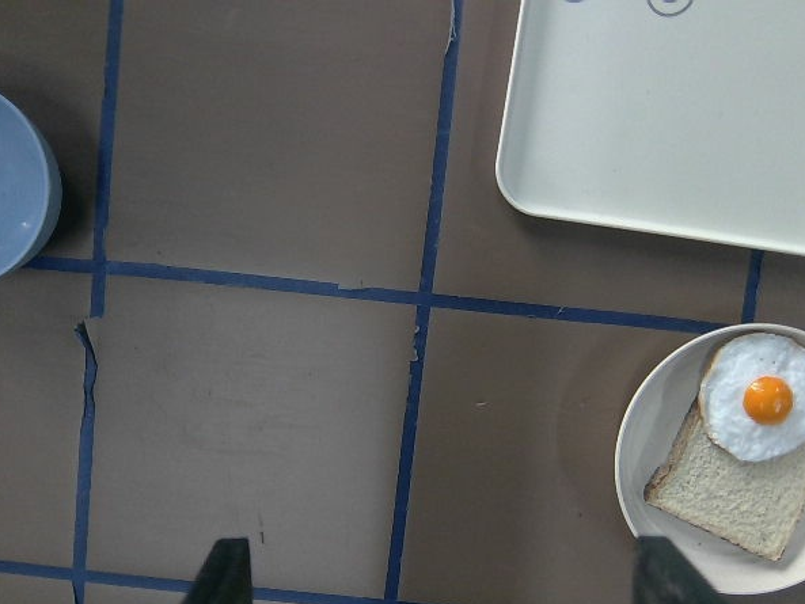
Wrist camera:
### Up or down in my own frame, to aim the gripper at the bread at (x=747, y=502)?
The gripper should go down.

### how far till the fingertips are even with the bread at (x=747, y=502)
29 centimeters in the pointing direction.

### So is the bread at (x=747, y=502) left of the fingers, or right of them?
Right, that's it.

